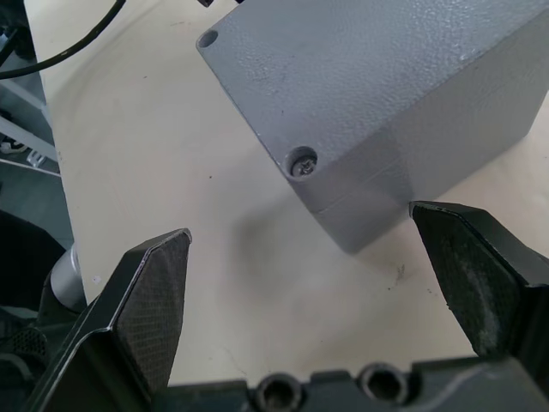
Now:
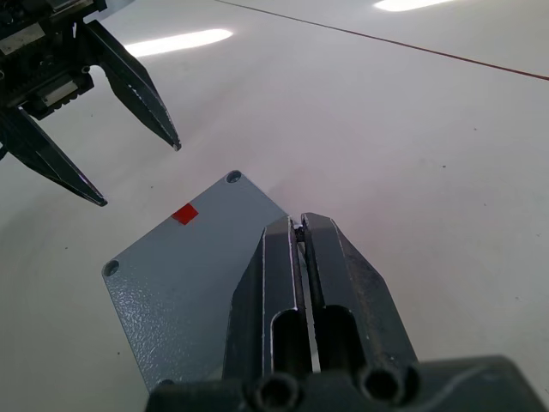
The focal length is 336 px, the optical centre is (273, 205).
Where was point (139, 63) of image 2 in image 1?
out of view
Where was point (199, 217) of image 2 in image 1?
out of view
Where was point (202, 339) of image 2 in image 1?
[401, 119]
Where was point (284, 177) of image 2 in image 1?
out of view
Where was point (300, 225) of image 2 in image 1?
on the gripper
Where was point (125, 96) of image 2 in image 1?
out of view
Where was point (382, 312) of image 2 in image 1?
on the gripper
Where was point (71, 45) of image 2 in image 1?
out of view
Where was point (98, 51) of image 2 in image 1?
out of view
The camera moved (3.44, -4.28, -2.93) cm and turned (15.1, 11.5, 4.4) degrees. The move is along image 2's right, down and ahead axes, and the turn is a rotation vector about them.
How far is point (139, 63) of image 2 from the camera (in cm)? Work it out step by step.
In image 1: out of view, so can't triangulate
Depth by eye ≈ 16.7 cm
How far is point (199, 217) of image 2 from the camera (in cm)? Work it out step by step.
In image 1: out of view, so can't triangulate
Depth by eye ≈ 13.8 cm
